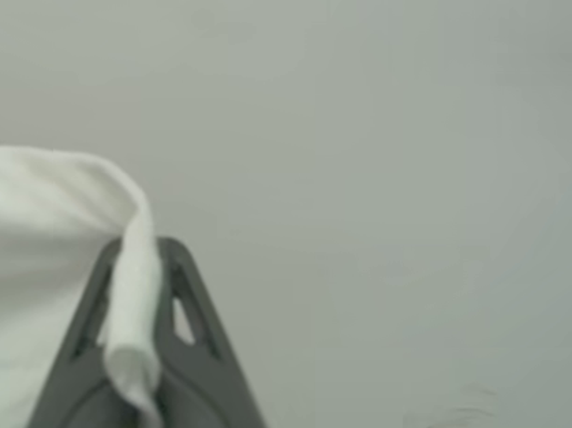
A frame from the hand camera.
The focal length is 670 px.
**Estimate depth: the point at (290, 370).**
646 millimeters

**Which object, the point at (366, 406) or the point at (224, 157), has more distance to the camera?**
the point at (366, 406)

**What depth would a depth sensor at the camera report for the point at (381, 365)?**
653 millimeters

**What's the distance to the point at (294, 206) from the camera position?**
590 millimeters

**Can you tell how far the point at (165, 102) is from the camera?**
548 millimeters

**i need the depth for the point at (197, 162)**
567 millimeters

